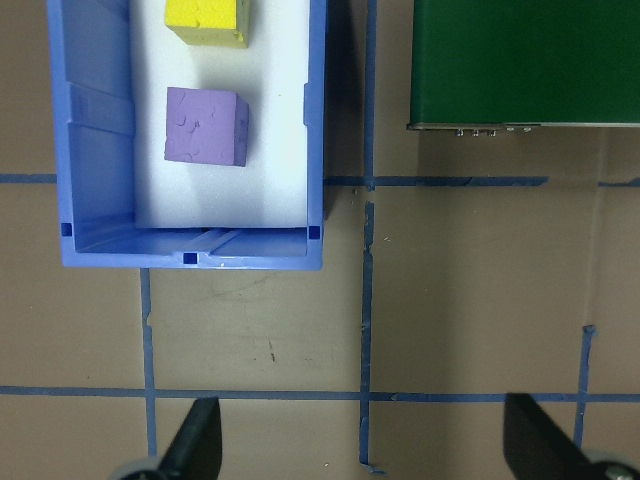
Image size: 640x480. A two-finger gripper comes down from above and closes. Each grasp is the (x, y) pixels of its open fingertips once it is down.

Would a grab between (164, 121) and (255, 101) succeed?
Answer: Yes

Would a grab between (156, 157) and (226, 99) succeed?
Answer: No

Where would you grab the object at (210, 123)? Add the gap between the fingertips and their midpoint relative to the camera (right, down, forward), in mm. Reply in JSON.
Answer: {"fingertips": [[162, 127], [259, 129]], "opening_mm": 87, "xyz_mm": [-102, -101, 417]}

